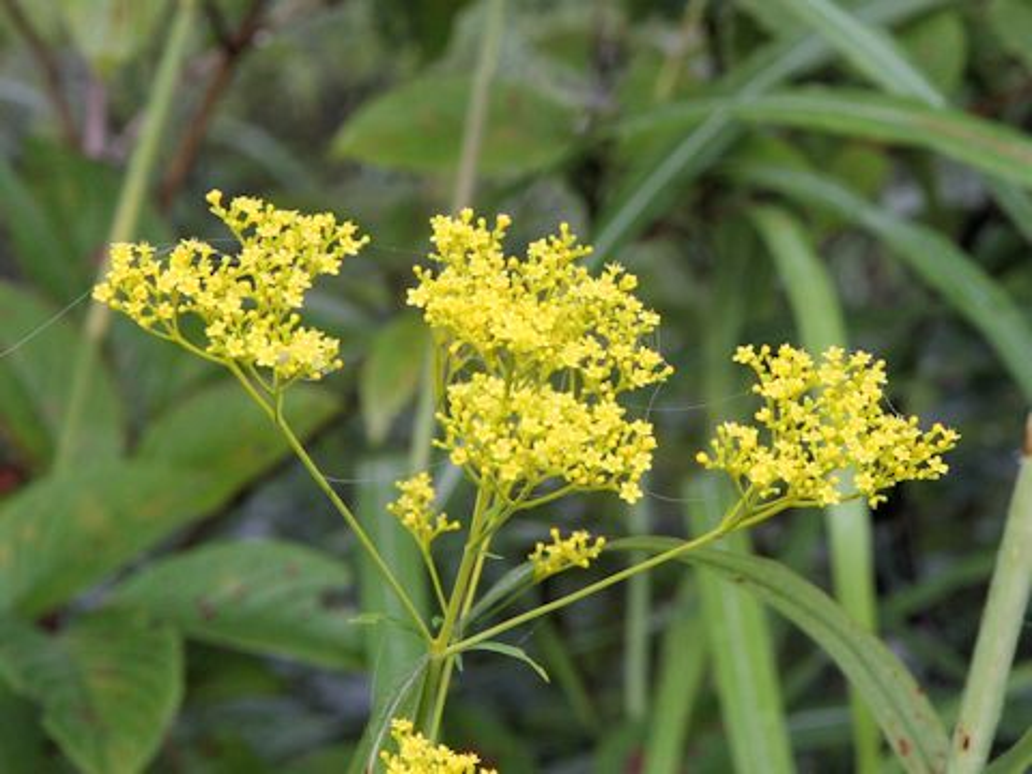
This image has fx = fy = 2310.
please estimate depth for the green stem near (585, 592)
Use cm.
Roughly 38.1 centimeters from the viewpoint.
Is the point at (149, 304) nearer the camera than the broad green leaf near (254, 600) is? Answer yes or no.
Yes
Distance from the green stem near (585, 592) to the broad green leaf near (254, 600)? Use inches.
The distance is about 15.2 inches.
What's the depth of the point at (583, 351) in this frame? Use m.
Approximately 0.391 meters.
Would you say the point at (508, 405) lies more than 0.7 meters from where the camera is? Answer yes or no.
No
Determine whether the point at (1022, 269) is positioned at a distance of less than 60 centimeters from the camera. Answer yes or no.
No
